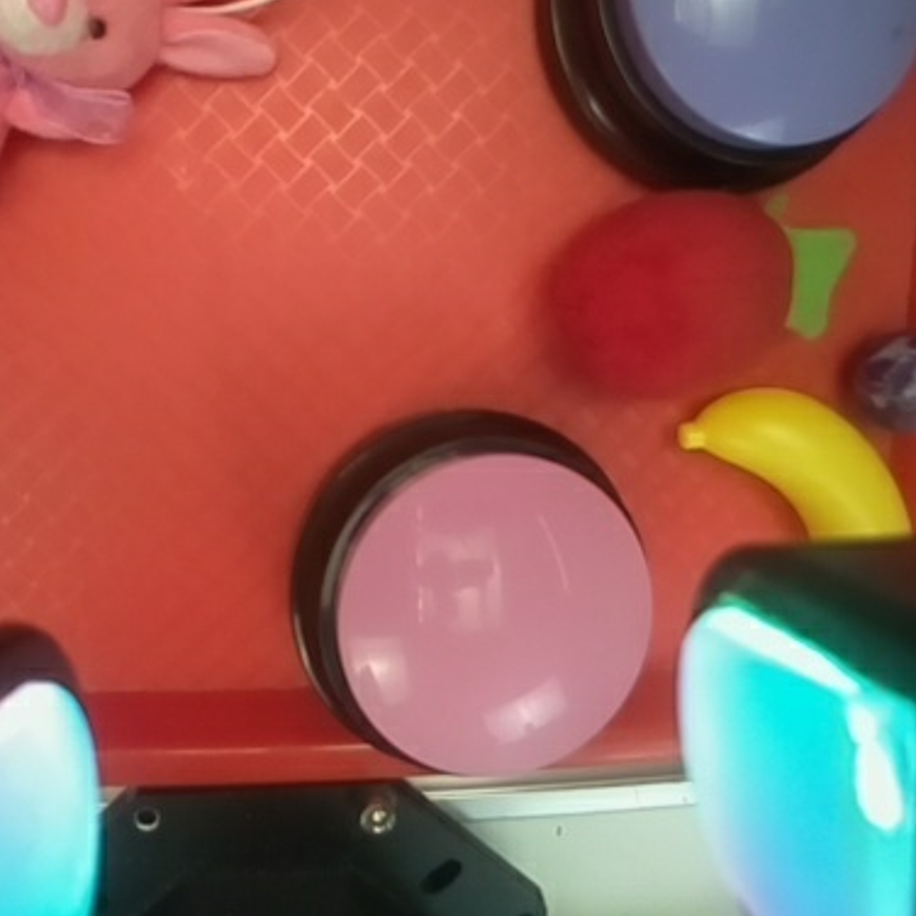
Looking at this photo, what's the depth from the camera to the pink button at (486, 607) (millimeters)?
171
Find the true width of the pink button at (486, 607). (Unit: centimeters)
8.0
